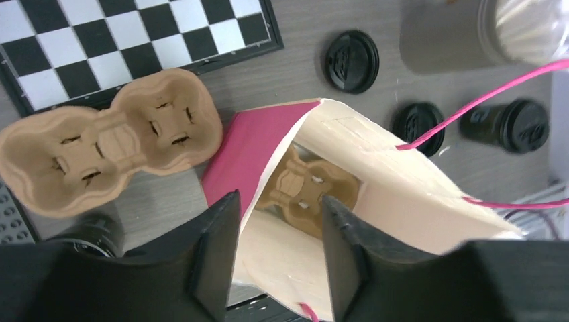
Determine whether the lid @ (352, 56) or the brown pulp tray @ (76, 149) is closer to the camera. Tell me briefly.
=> The brown pulp tray is closest.
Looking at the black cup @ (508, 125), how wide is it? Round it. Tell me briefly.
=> Approximately 3 inches.
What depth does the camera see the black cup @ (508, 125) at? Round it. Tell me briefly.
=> Roughly 17 inches.
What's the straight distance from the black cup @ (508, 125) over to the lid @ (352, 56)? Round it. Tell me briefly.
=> 10 inches or so.
